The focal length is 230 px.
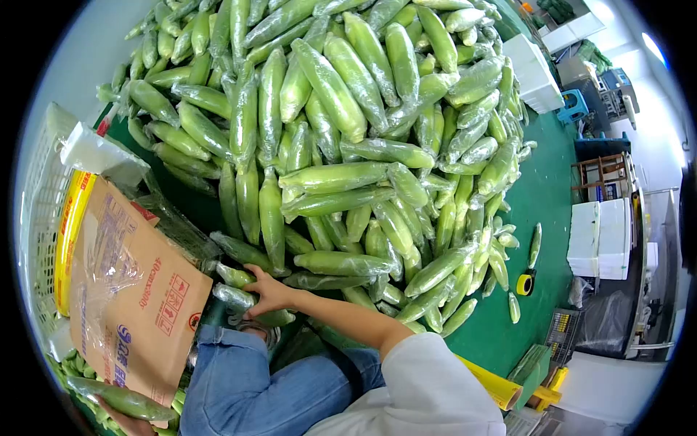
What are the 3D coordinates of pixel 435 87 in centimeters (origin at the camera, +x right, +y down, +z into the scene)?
(16.5, -27.2, 38.8)

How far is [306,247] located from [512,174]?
72.6 centimetres

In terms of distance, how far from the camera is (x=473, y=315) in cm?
87.0

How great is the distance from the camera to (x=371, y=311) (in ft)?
1.114

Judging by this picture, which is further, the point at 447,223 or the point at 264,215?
the point at 447,223

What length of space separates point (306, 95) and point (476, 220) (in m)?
0.589

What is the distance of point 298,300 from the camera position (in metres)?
0.390

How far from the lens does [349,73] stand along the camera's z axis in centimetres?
35.4

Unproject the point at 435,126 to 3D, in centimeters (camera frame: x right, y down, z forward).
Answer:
(19.8, -22.9, 50.2)

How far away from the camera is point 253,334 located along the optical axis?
40.3 cm

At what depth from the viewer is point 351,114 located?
0.379 metres

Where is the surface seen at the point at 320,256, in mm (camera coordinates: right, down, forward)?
(-84, 92, 524)

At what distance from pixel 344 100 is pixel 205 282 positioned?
0.382 meters

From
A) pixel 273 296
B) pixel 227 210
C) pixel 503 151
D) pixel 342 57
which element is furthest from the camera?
pixel 503 151

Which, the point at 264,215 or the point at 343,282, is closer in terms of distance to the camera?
the point at 264,215

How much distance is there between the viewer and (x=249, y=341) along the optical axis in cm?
35.7

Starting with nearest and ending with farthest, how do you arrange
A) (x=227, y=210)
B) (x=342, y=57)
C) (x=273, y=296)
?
(x=342, y=57) → (x=273, y=296) → (x=227, y=210)

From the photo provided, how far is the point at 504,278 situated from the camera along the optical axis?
78.5 centimetres

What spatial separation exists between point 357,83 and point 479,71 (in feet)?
1.034

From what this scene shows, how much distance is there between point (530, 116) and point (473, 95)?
1.419m

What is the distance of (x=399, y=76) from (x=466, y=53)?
0.296 meters

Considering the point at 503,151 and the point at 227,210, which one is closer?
the point at 227,210

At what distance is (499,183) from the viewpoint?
1.847 ft
